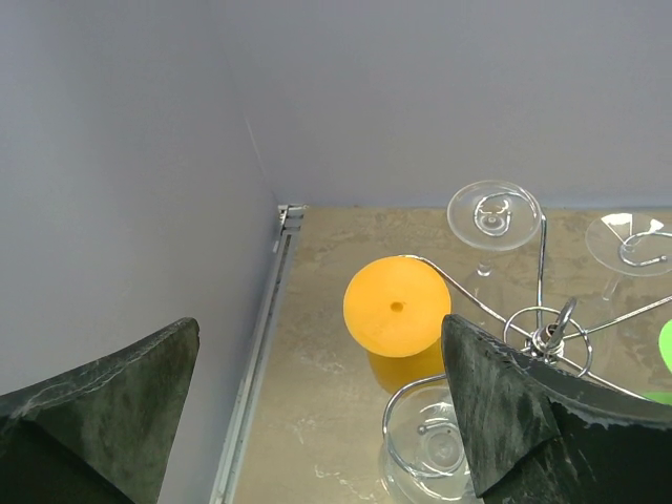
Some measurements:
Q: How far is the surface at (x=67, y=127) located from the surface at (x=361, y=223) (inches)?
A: 20.7 inches.
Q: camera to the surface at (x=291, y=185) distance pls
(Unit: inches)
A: 31.6 inches.
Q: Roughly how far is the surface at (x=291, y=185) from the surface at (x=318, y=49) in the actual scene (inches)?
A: 11.0 inches.
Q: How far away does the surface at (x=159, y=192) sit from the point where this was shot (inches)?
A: 18.0 inches.
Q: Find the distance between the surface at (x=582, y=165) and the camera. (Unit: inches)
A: 27.0 inches.
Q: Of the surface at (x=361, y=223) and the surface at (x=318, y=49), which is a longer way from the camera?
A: The surface at (x=361, y=223).
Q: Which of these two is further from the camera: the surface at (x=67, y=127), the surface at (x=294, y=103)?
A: The surface at (x=294, y=103).
